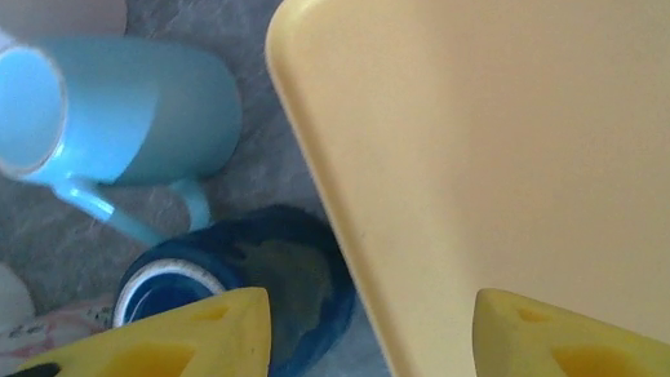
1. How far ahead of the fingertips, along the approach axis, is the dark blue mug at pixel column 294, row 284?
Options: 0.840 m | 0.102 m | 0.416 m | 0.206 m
0.102 m
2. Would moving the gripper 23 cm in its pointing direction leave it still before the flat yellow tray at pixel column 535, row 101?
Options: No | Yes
No
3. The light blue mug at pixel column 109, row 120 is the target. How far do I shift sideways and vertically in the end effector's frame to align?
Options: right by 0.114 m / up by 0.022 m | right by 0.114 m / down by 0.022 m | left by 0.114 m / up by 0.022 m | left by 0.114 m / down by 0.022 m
left by 0.114 m / down by 0.022 m
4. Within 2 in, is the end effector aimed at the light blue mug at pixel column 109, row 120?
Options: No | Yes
No
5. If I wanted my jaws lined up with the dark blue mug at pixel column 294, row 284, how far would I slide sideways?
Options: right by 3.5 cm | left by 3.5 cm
left by 3.5 cm
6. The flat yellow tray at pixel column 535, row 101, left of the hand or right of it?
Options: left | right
right
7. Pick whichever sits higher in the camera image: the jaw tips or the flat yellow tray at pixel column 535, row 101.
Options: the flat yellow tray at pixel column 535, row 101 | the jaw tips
the flat yellow tray at pixel column 535, row 101
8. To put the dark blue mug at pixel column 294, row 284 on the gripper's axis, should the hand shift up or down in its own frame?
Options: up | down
down
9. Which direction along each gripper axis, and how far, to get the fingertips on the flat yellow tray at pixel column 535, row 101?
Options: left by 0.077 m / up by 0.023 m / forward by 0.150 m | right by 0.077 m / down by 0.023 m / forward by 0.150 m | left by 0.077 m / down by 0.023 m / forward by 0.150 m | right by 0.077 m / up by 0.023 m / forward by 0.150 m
right by 0.077 m / down by 0.023 m / forward by 0.150 m
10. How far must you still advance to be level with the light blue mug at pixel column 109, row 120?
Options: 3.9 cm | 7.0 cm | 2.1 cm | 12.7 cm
12.7 cm
